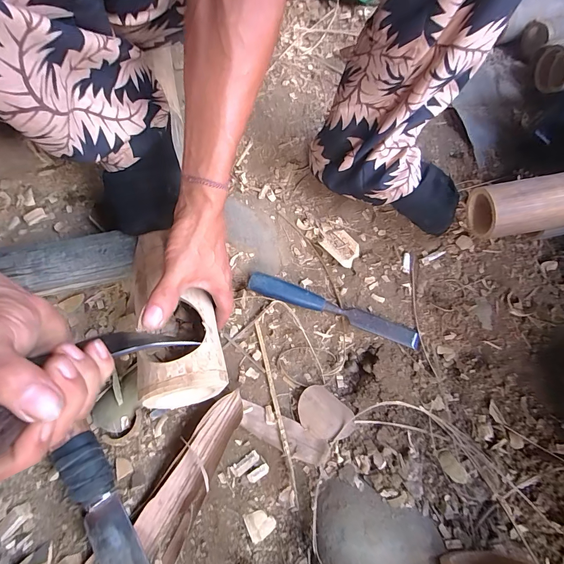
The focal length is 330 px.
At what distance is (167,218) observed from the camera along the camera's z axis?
14.30 inches

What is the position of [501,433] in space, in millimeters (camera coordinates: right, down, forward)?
(240, 166, 358)

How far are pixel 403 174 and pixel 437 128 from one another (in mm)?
203

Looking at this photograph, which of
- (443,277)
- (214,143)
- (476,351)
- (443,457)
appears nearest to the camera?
(214,143)

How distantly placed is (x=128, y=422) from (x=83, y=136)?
0.289 meters

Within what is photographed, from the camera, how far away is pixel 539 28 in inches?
23.89

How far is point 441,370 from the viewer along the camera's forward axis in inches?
15.64

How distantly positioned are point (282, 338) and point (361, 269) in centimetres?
14.7

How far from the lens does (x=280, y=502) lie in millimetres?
328

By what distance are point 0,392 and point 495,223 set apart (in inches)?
16.55

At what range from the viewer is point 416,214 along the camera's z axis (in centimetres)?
45.9

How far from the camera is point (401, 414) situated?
0.370 meters

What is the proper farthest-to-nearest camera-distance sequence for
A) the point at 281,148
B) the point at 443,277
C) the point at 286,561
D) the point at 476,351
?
1. the point at 281,148
2. the point at 443,277
3. the point at 476,351
4. the point at 286,561

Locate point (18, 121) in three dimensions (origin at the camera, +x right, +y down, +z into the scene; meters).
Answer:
(-0.179, -0.109, 0.222)

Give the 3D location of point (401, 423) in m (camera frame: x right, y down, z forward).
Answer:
(0.134, 0.158, 0.365)

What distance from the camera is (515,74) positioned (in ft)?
2.036

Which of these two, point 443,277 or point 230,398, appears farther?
point 443,277

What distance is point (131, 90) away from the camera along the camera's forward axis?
339 millimetres

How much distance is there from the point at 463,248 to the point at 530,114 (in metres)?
0.315

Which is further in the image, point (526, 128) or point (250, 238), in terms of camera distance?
point (526, 128)

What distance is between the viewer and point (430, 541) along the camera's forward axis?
1.012 feet

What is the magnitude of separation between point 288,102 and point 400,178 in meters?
0.301

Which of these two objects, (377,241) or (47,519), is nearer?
(47,519)
